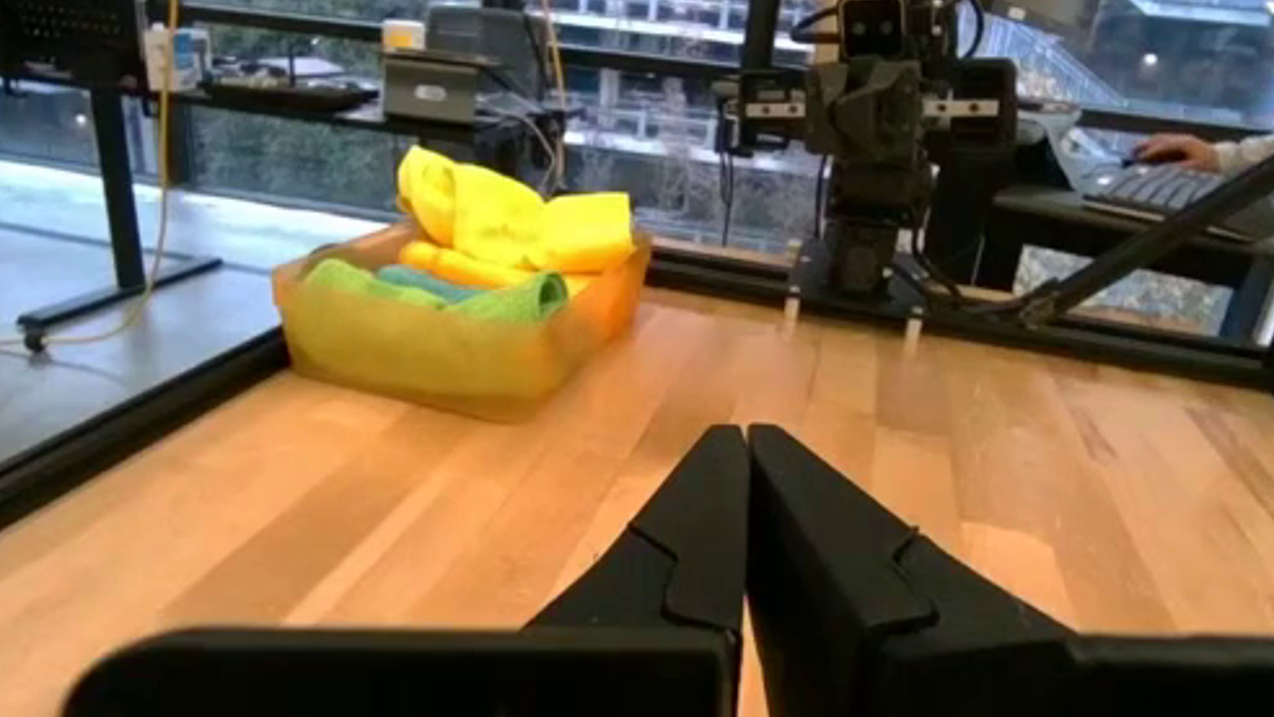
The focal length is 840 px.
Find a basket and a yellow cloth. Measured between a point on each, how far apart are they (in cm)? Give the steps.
Basket: at (467, 366), depth ≈ 50.3 cm
Yellow cloth: at (485, 216), depth ≈ 66.2 cm
Gap in the image plane ≈ 11.3 cm
Depth gap = 66.2 - 50.3 = 15.9 cm
Distance = √(gap in the image plane² + depth gap²) = √(11.3² + 15.9²) = 19.5 cm
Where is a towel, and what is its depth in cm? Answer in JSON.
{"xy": [397, 275], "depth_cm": 56.9}
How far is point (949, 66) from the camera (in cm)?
60.8
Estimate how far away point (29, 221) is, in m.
3.419
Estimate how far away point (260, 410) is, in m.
0.493
